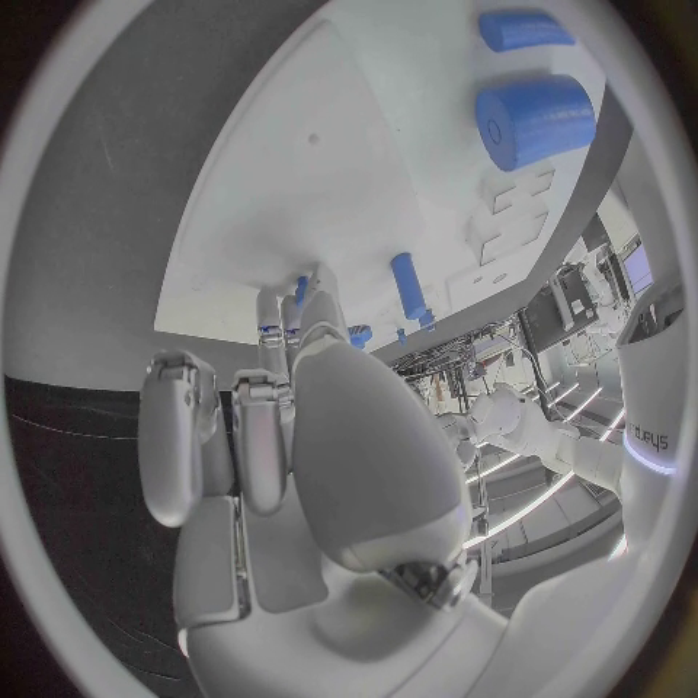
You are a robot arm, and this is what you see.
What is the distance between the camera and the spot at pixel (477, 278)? 21.4 centimeters.
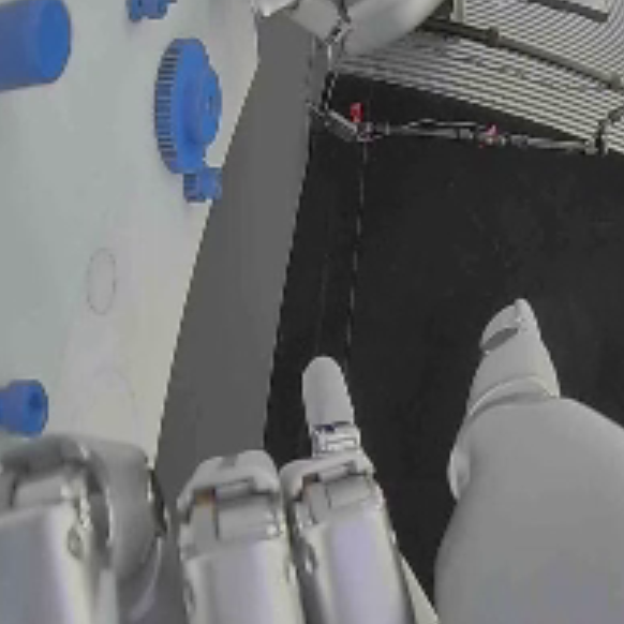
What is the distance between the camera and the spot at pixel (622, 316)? 82.6 centimeters.
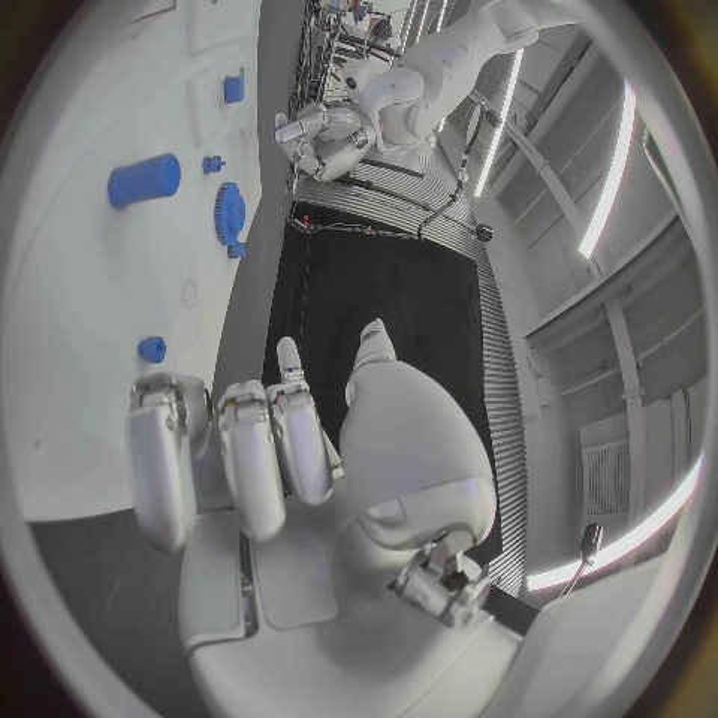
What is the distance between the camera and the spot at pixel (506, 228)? 162.0 centimeters.
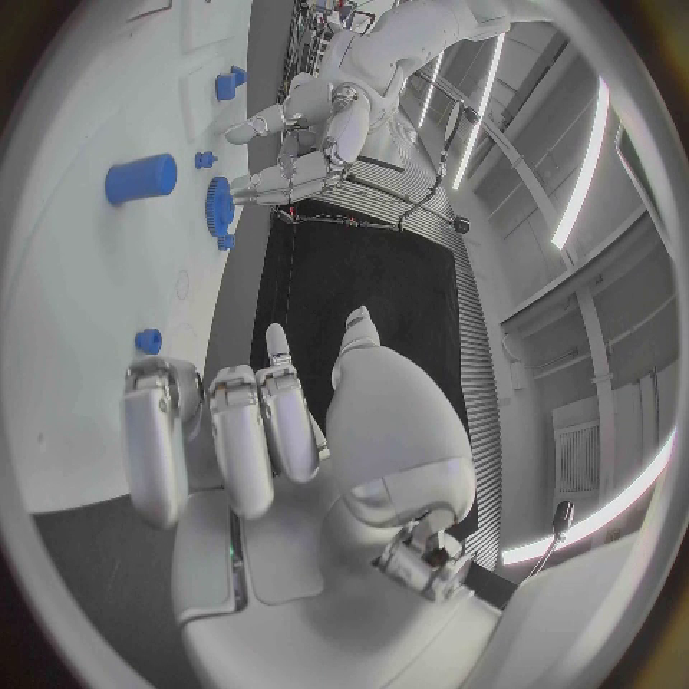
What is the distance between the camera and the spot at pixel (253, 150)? 27.5 centimeters.
